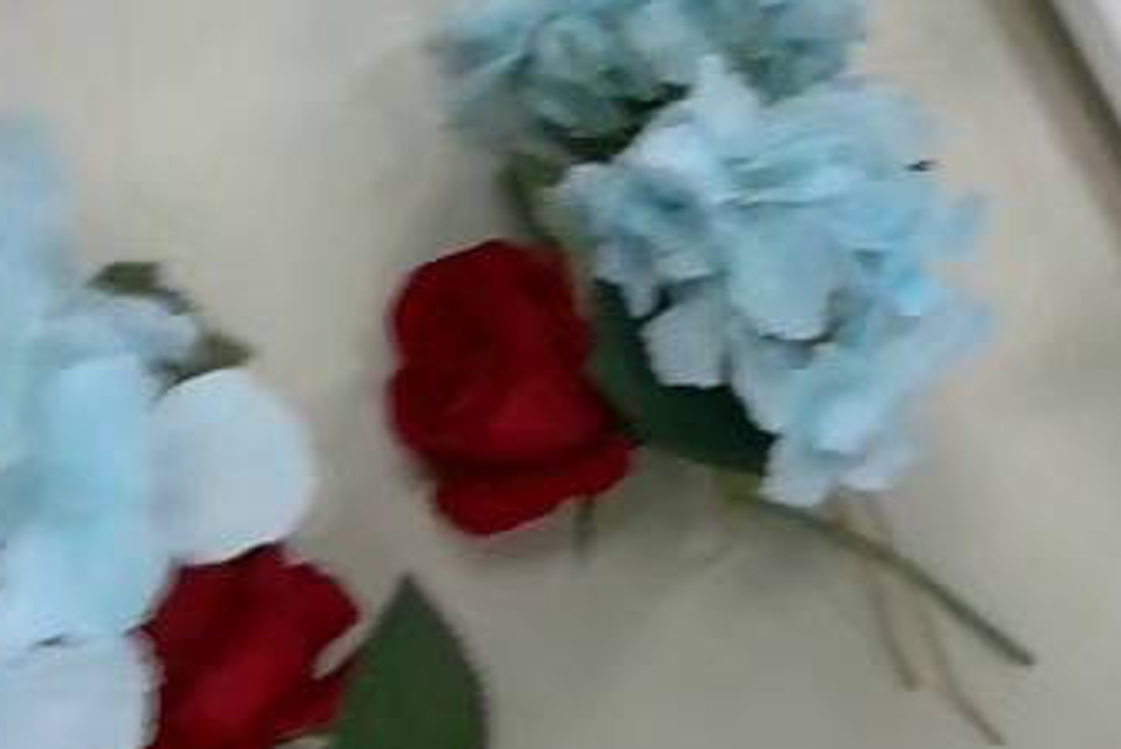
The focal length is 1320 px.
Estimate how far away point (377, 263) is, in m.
0.403
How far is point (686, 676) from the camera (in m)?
0.438
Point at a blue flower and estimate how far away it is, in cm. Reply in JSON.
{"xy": [622, 1], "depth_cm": 41.0}
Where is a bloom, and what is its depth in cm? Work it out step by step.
Pixel: (495, 381)
Edge pixels: (445, 260), (543, 514)
Apparent size = √((543 − 445)² + (514 − 260)²) = 272 px
True size ≈ 7.7 cm
Depth = focal length × true size ÷ apparent size = 1320 × 7.7 ÷ 272 = 37.4 cm
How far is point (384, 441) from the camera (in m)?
0.390
